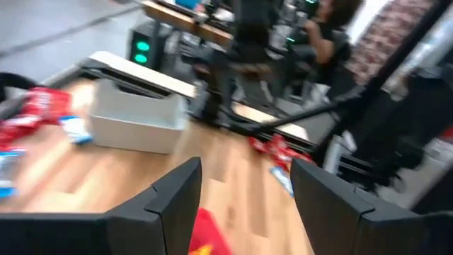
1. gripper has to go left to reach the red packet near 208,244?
yes
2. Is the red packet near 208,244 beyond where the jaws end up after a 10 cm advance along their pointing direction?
yes
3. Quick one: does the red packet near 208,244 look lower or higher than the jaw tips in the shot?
lower
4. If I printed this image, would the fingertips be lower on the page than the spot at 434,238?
no
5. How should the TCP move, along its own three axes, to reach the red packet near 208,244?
left 4.1 cm / down 23.3 cm / forward 17.7 cm
